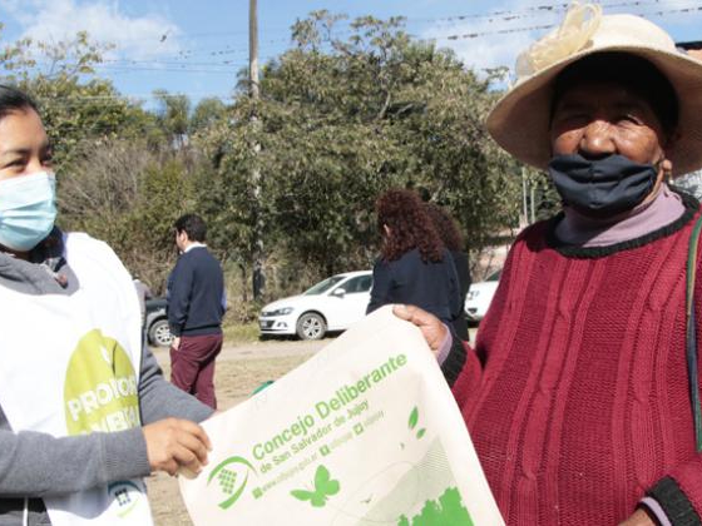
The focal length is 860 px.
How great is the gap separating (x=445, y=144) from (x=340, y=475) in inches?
684

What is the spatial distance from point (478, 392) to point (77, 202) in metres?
27.5

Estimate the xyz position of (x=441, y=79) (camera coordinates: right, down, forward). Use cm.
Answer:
(200, -404, 1893)

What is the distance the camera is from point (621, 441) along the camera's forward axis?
5.26ft

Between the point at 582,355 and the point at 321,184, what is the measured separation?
16.9m

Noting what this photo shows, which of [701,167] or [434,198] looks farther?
[434,198]

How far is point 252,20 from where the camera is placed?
2155 cm

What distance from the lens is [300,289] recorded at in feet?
66.6

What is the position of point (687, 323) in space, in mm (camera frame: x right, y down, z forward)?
(625, 113, 1601)

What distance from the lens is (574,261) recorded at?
1.86 metres

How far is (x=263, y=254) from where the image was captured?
1940 cm

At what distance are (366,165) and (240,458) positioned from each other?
16156 mm

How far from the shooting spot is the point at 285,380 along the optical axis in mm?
1889

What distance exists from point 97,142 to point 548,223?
28001 mm

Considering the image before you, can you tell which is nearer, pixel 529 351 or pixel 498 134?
pixel 529 351

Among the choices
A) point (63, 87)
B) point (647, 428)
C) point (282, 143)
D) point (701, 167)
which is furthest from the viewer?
point (63, 87)

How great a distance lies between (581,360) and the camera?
172cm

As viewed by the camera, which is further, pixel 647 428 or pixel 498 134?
pixel 498 134

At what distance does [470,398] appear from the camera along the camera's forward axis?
194 cm

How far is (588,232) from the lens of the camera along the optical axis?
186cm

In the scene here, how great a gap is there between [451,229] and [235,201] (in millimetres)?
12742

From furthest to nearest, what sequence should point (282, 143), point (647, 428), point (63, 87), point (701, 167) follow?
point (63, 87)
point (282, 143)
point (701, 167)
point (647, 428)

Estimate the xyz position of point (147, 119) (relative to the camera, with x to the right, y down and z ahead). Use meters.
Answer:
(-12.14, -8.55, 51.20)
